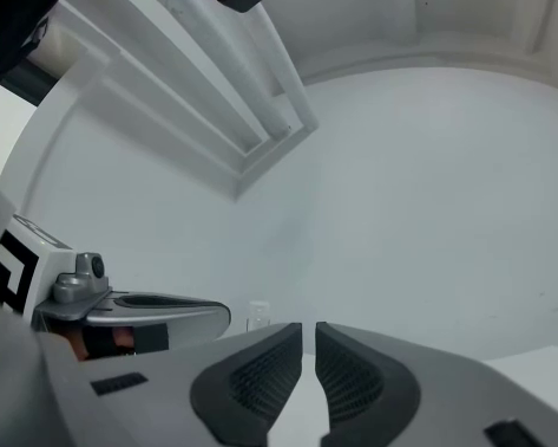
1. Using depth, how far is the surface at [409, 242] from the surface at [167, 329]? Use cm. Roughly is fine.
74
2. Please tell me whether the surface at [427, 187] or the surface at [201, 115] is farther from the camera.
surface at [201, 115]
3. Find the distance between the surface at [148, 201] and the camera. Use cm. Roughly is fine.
69
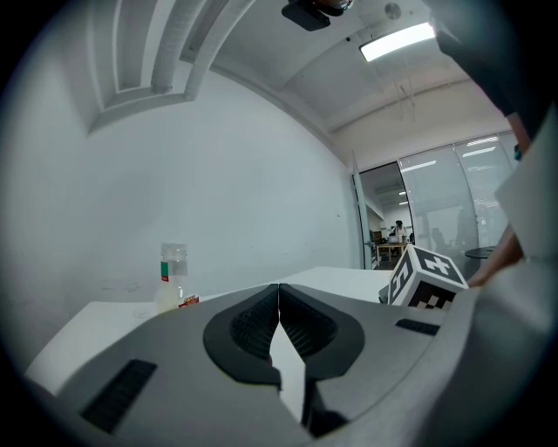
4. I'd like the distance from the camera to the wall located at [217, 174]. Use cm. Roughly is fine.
68
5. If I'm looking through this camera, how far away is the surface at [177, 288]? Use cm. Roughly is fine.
15
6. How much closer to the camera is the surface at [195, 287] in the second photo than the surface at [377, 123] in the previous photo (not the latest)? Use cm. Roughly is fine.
27
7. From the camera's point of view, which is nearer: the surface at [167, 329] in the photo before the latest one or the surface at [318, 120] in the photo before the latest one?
surface at [167, 329] in the photo before the latest one
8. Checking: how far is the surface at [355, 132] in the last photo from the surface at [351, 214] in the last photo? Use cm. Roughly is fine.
188
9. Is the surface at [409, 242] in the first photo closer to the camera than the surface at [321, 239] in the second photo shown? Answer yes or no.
Yes.
